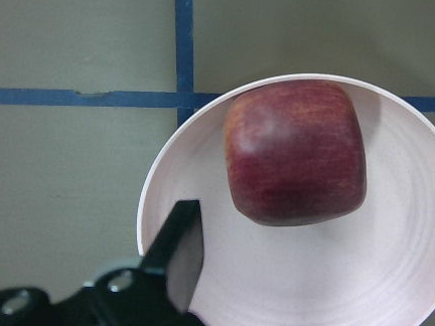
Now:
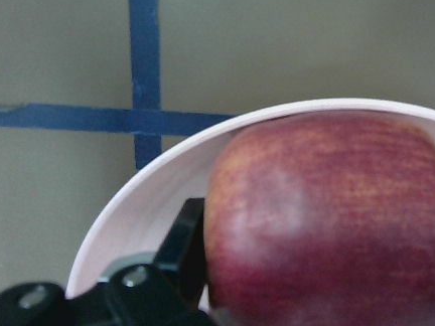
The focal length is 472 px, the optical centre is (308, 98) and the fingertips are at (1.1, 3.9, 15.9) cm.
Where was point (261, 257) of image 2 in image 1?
[253, 146]
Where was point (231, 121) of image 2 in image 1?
[234, 90]
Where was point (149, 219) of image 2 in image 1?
[187, 162]
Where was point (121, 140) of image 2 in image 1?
[169, 112]
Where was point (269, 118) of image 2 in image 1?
[254, 87]
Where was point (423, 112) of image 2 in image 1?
[341, 79]
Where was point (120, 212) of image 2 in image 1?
[171, 152]
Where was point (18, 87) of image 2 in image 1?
[108, 80]
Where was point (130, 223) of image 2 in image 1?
[176, 162]
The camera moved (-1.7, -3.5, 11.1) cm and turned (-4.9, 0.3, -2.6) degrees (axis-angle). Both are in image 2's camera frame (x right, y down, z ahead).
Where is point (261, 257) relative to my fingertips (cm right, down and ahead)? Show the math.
In image 1: (253, 146)
Lens distortion: small
With the camera's turn undone = (253, 146) rotated by (4.9, -0.3, 2.6) degrees = (250, 103)
Shift in y = 103 - 257 = -154 px
Pixels from centre = 103 - 98 = 5 px
Depth = (focal length * move down - pixels from centre * move ahead) / shift = (472 * (-3.5) - 5 * 11.1) / (-154) = (-1652 - 55.5) / (-154) = -1707.5 / (-154) = 11.1 cm
Right of the camera = (x - centre x) * depth / focal length = (261 - 308) * 11.1 / 472 = -1.1 cm
Down from the camera = (y - centre y) * depth / focal length = (257 - 98) * 11.1 / 472 = 3.7 cm
From the fingertips = (right, down, depth) - fingertips = (-1.1, 3.7, 11.1) - (1.1, 3.9, 15.9) = (-2.2, -0.2, -4.8) cm
Between the fingers? maybe
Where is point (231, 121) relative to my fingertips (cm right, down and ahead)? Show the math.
In image 1: (234, 90)
Lens distortion: small
With the camera's turn undone = (234, 90) rotated by (4.9, -0.3, 2.6) degrees = (232, 46)
Shift in y = 46 - 121 = -75 px
Pixels from centre = 46 - 98 = -52 px
Depth = (focal length * move down - pixels from centre * move ahead) / shift = (472 * (-3.5) - (-52) * 11.1) / (-75) = (-1652 - (-577.2)) / (-75) = -1074.8 / (-75) = 14.3 cm
Right of the camera = (x - centre x) * depth / focal length = (231 - 308) * 14.3 / 472 = -2.3 cm
Down from the camera = (y - centre y) * depth / focal length = (121 - 98) * 14.3 / 472 = 0.7 cm
From the fingertips = (right, down, depth) - fingertips = (-2.3, 0.7, 14.3) - (1.1, 3.9, 15.9) = (-3.4, -3.2, -1.6) cm
Between the fingers? no
